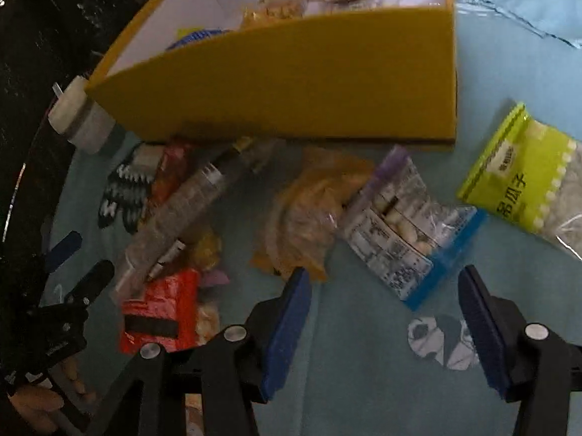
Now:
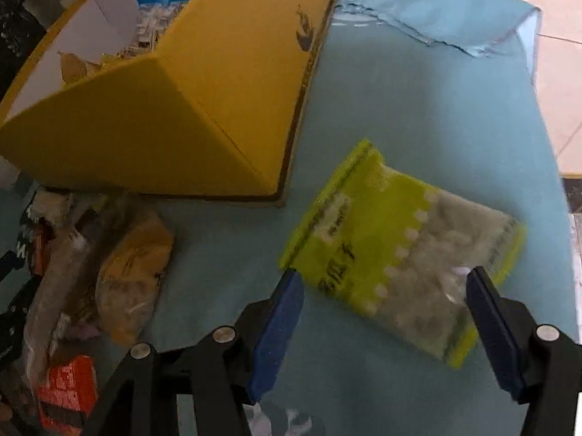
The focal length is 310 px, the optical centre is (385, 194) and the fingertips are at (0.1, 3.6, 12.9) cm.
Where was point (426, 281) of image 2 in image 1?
[573, 204]
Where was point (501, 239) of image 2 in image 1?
out of view
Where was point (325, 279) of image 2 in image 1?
[504, 202]
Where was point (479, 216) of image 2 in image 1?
out of view
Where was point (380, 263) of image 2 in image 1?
[542, 189]
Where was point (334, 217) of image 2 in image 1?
[502, 158]
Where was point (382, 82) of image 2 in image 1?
[511, 62]
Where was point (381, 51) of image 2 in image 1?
[505, 38]
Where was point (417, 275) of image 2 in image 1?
[567, 199]
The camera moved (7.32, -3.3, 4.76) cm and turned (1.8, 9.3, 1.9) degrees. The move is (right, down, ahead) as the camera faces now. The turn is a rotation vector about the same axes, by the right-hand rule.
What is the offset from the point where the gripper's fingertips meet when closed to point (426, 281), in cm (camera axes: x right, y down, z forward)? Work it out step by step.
Same point in image 1: (573, 204)
Lens distortion: too large to triangulate
Estimated depth ≈ 14.9 cm
Right of the camera = (x - centre x) × depth / focal length = (426 - 385) × 14.9 / 310 = 2.0 cm
Down from the camera = (y - centre y) × depth / focal length = (281 - 194) × 14.9 / 310 = 4.2 cm
From the fingertips = (right, down, depth) - fingertips = (2.0, 4.2, 14.9) - (0.1, 3.6, 12.9) = (1.9, 0.6, 2.0) cm
Would the fingertips close on that exact spot? no
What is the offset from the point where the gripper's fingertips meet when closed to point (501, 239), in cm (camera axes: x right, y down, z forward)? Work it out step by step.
Same point in image 1: out of view, so can't triangulate
Estimated depth ≈ 15.7 cm
Right of the camera ≈ 6.2 cm
Down from the camera ≈ 2.4 cm
From the fingertips = (right, down, depth) - fingertips = (6.2, 2.4, 15.7) - (0.1, 3.6, 12.9) = (6.1, -1.2, 2.8) cm
Would the fingertips close on that exact spot? no
